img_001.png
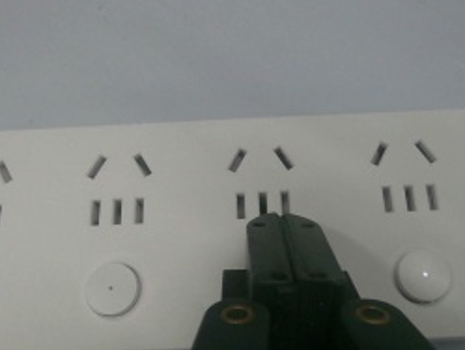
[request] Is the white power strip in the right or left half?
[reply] left
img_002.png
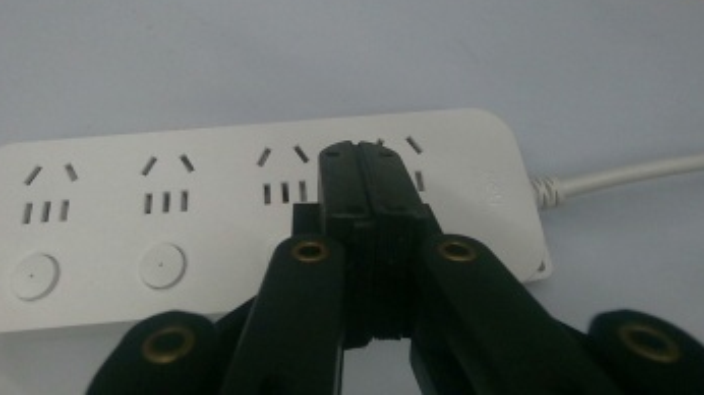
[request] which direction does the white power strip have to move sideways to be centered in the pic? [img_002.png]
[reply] right
